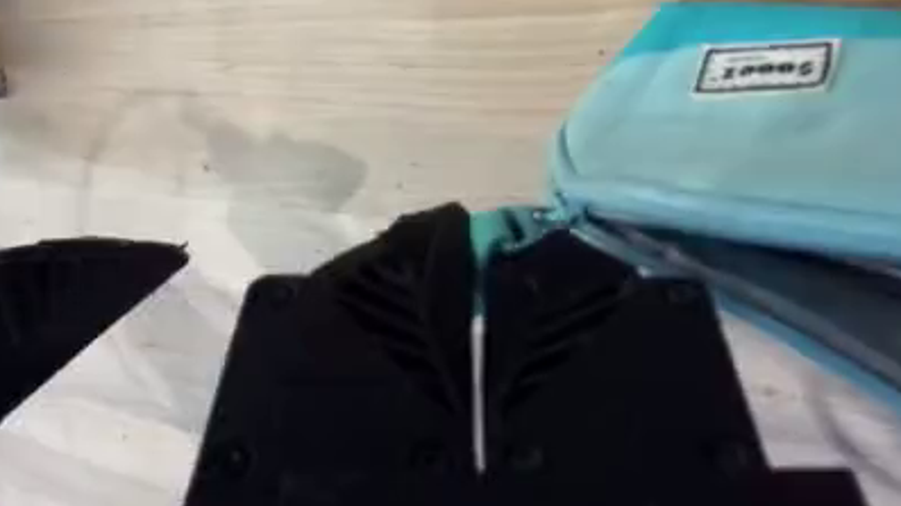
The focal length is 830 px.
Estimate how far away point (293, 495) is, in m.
0.100
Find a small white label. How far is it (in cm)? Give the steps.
Location: (765, 66)
Endpoints: (701, 69), (837, 63)
Apparent span = √((837 − 701)² + (69 − 63)²) = 136 px
True span ≈ 3.5 cm
Depth = focal length × true span / apparent span = 830 × 3.5 / 136 = 21.4 cm
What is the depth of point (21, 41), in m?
0.457
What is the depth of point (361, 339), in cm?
13.2
